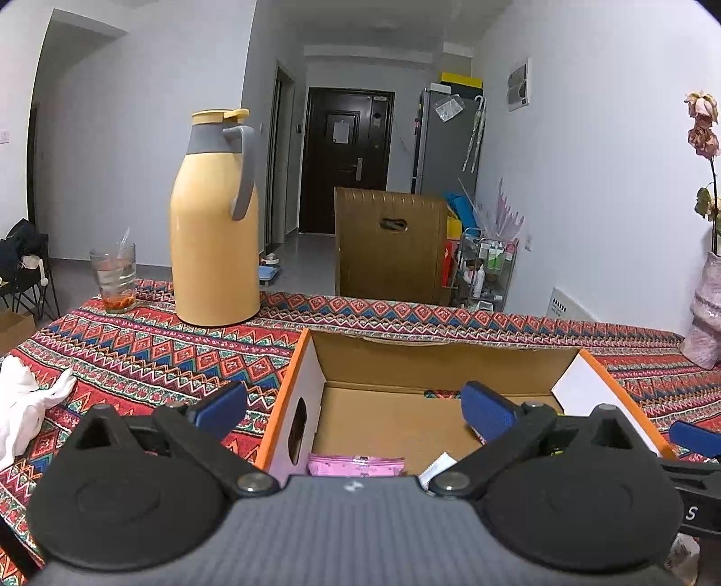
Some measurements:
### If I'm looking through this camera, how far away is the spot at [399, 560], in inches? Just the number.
1.6

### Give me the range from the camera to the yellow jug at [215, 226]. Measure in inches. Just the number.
16.4

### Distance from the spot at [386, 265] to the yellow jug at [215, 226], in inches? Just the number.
29.3

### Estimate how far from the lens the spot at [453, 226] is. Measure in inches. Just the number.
97.8

